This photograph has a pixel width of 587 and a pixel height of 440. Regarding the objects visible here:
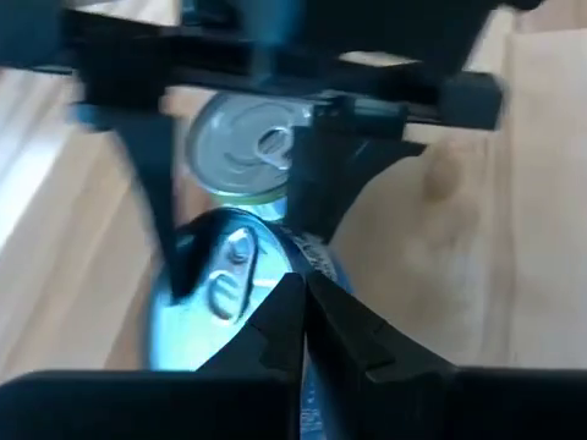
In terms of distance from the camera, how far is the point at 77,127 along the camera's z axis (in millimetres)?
318

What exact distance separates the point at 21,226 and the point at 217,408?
1.021 feet

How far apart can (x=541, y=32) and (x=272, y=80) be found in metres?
0.189

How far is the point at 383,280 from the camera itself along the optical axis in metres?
0.187

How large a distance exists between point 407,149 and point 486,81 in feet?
0.119

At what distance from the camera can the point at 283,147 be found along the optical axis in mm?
201

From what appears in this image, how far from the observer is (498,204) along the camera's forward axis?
190 millimetres

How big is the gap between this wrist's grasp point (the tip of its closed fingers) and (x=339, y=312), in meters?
0.030

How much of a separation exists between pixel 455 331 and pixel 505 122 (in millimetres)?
114

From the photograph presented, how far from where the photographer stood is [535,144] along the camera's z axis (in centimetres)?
20.0

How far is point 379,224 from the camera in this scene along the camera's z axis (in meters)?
0.202

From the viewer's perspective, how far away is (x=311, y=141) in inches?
6.22

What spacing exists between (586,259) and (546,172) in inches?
1.76

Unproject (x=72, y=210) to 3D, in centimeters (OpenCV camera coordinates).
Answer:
(-15.6, -0.7, 27.1)

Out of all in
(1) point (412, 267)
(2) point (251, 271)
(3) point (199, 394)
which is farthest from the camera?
(1) point (412, 267)

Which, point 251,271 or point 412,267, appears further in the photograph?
point 412,267

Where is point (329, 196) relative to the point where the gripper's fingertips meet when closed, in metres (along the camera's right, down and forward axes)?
(0.010, -0.029, 0.043)

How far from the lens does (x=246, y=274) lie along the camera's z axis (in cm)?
13.1

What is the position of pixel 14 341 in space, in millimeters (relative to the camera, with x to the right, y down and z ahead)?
(-170, 74, 229)

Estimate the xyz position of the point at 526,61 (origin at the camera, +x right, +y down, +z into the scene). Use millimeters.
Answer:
(128, -87, 225)

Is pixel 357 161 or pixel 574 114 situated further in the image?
pixel 574 114

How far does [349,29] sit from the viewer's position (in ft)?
0.266

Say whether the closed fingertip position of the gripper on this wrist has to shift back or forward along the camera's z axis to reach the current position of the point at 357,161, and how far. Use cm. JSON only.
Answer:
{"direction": "forward", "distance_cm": 3.9}

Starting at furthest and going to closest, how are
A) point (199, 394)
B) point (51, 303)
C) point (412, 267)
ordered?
point (51, 303), point (412, 267), point (199, 394)

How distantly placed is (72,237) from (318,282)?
223mm

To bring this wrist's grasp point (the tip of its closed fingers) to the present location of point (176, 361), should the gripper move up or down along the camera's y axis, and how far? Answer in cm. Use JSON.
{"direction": "down", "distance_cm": 3.0}

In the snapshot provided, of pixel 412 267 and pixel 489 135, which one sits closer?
pixel 412 267
